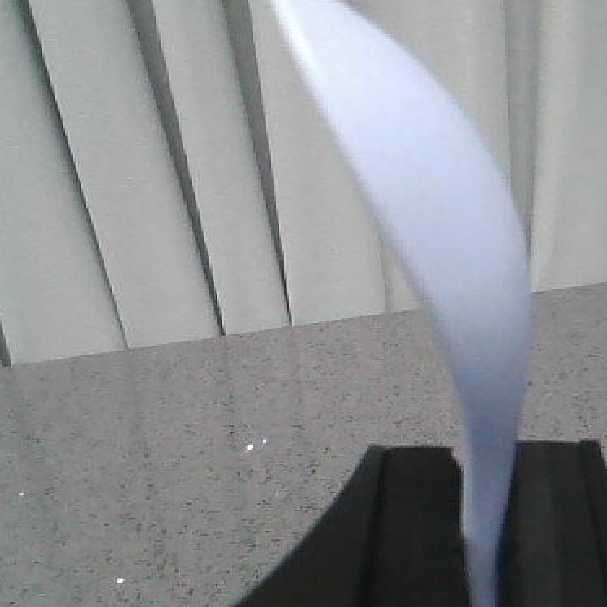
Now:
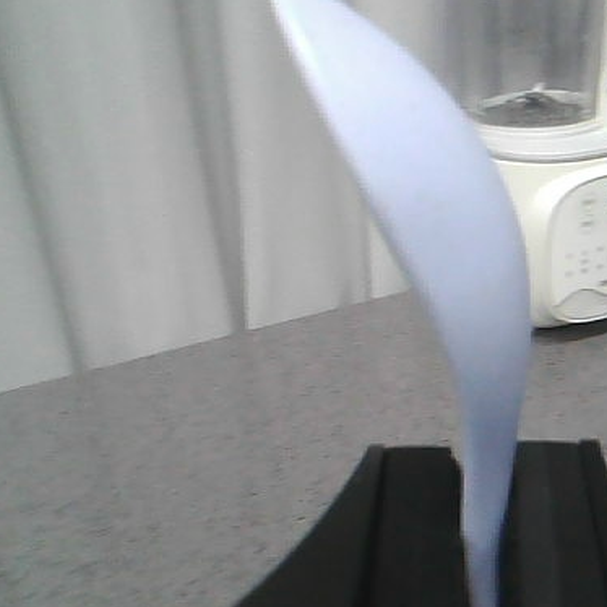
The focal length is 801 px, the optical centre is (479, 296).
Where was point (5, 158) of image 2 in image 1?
hidden
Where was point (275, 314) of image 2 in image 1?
[552, 289]
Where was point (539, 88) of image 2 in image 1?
out of view
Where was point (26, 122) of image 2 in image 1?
hidden
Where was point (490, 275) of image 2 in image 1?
moved
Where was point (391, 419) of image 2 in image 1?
out of view
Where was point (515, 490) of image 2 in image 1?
on the gripper
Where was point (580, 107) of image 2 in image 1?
out of view
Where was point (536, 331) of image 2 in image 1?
out of view
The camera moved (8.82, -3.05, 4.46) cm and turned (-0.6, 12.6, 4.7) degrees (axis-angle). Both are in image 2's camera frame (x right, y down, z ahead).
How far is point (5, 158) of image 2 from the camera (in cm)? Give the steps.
Match in image 1: hidden, so can't triangulate
Depth: about 61.7 cm
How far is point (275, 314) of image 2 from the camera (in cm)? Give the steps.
Match in image 1: (552, 289)
Lens distortion: small
Corrected for the turn = (552, 289) rotated by (0.6, -12.6, -4.7) degrees = (374, 282)
Shift in x = 374 - 275 = 99 px
Pixels from centre = 374 - 479 = -105 px
Depth = (focal length * move right - pixels from centre * move ahead) / shift = (801 * 8.82 - (-105) * 4.46) / 99 = (7064.82 - (-468.3)) / 99 = 7533.12 / 99 = 76.1 cm
